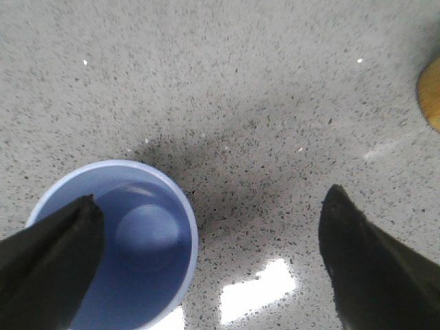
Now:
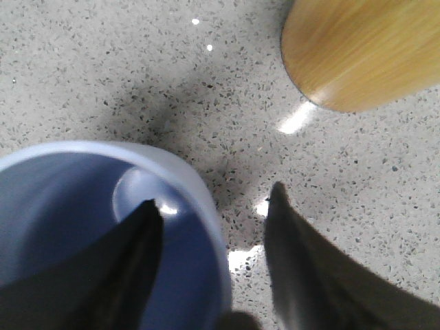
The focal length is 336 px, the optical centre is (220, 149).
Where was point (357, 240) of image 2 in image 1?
out of view
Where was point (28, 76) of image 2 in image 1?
[246, 69]
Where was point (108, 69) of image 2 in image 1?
[299, 76]
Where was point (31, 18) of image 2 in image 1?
[255, 34]
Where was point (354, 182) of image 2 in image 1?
out of view
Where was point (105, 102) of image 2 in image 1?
[293, 97]
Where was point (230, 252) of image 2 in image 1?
hidden
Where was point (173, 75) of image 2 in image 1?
[341, 90]
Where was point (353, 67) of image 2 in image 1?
out of view
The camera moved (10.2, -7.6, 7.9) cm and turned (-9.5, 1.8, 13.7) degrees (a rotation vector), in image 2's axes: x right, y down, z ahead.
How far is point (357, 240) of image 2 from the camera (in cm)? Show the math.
Match in image 1: out of view, so can't triangulate
Depth ≈ 19.6 cm
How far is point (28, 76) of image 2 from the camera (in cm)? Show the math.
Match in image 1: (246, 69)
Lens distortion: small
Corrected for the turn = (246, 69) rotated by (9.5, -1.8, -13.7) degrees = (209, 5)
Disparity in x = 209 − 28 = 181 px
Pixels from centre = 209 − 220 = -11 px
Depth = (focal length × move right − pixels from centre × move ahead) ÷ disparity = (336 × 10.2 − (-11) × 7.9) ÷ 181 = (3427.2 − (-86.9)) ÷ 181 = 3514.1 ÷ 181 = 19.4 cm
